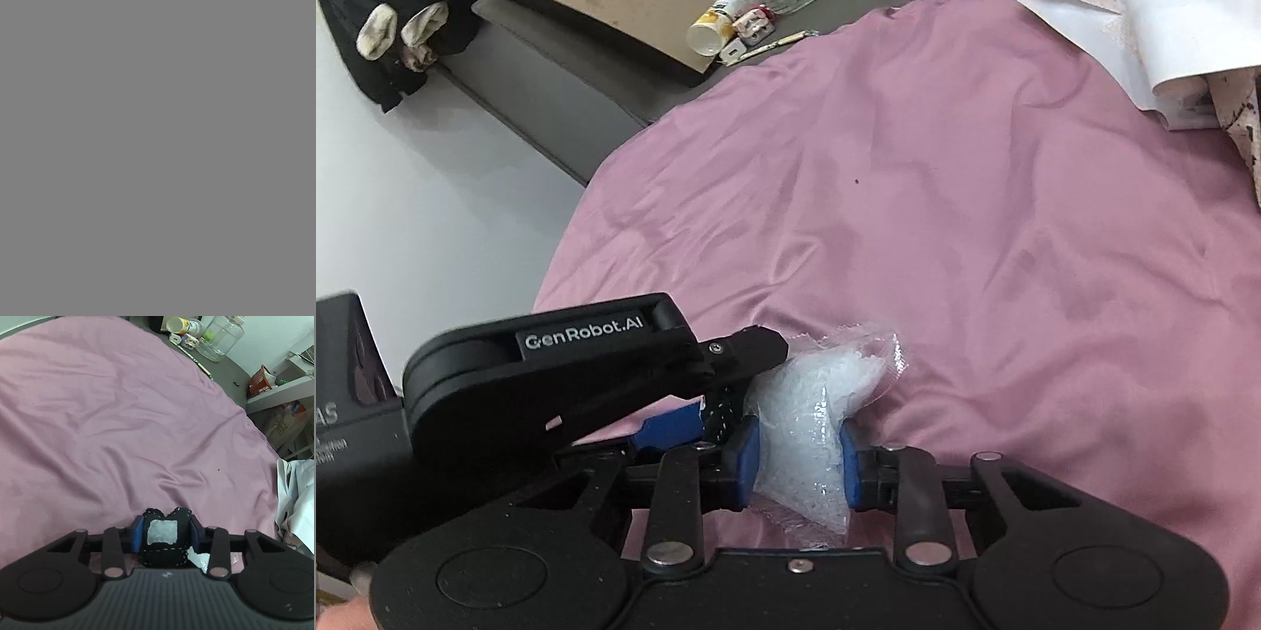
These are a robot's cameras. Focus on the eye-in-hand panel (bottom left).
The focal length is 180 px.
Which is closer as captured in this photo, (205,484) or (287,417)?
(205,484)

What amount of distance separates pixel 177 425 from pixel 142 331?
10.11 inches

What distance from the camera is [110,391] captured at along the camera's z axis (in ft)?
0.672

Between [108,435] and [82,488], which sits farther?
[108,435]

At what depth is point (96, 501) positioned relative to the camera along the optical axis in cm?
15.0

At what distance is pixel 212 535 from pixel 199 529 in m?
0.010

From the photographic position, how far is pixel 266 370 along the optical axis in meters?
0.554

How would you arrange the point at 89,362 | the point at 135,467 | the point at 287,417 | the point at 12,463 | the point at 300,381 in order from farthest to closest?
1. the point at 287,417
2. the point at 300,381
3. the point at 89,362
4. the point at 135,467
5. the point at 12,463

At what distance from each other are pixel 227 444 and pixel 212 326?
0.508m

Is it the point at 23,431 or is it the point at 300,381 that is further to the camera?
the point at 300,381

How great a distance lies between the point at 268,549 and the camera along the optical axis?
0.072m

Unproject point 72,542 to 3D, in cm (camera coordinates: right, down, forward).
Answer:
(-4.5, 3.6, 8.3)

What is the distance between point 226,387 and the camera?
460mm

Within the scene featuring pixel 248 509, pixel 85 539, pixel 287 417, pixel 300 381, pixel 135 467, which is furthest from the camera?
pixel 287 417

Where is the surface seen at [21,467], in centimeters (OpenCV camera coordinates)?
(-12.2, -0.5, 12.8)

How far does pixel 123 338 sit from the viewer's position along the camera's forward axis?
0.854 feet

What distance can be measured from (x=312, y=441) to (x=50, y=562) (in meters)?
0.896

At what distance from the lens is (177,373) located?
0.938 ft

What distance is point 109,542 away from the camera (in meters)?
0.081

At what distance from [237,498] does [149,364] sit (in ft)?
0.834

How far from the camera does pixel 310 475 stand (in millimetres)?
279

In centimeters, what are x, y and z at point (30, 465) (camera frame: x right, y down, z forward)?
(-11.4, -0.7, 13.3)

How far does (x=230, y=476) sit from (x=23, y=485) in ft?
0.828
